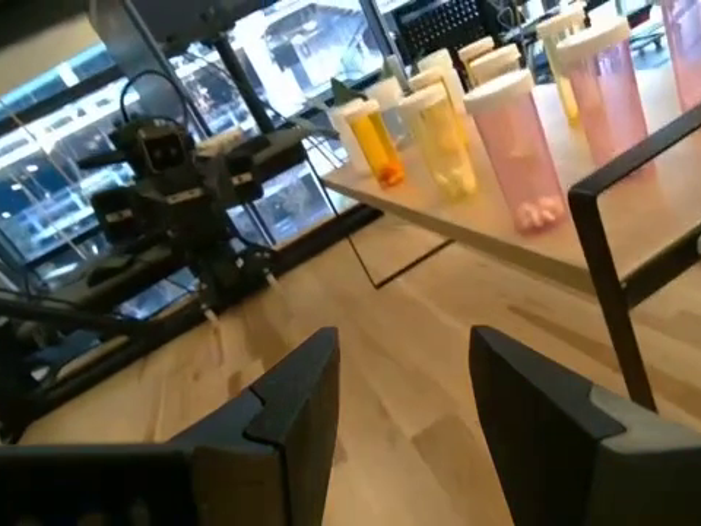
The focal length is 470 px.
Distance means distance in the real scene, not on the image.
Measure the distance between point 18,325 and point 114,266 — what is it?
0.19m

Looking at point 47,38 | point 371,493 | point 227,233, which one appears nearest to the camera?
point 371,493

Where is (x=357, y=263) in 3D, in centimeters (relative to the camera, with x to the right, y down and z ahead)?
(1.0, 0.1, 65.2)

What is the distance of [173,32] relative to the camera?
4.154 feet

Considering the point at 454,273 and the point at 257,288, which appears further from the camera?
the point at 257,288

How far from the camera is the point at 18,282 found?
2.53 meters

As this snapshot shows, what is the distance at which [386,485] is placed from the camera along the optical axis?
308mm

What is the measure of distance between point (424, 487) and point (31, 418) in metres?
0.66

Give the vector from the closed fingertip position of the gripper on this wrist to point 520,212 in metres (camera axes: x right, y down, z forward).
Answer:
(0.058, -0.040, 0.090)

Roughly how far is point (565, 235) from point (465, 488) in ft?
0.58

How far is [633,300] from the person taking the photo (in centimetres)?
14.6

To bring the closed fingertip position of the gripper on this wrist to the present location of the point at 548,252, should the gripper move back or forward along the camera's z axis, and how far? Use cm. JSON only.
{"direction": "forward", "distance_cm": 6.8}

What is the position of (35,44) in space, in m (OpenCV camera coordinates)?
(-2.063, -1.432, 3.152)

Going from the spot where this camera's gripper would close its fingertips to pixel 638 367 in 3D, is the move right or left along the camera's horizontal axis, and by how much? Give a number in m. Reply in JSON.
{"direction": "right", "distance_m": 0.083}

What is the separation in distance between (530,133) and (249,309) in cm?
56.1

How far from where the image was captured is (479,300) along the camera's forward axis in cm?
43.8

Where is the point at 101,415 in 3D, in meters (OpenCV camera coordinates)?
(-0.317, 0.195, 0.611)

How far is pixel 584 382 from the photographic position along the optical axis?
0.07 metres

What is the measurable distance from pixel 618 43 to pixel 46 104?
3.82 m

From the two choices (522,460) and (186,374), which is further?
(186,374)

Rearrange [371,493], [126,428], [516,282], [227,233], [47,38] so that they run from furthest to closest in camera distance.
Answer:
[47,38]
[227,233]
[126,428]
[516,282]
[371,493]

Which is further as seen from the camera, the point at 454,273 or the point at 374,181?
the point at 454,273

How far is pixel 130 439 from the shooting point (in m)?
0.52

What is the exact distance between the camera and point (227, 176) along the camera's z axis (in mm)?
584

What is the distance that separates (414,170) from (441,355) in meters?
0.15

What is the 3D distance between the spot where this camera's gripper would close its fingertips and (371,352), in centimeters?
34.6

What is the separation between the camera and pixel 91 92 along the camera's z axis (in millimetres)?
3318
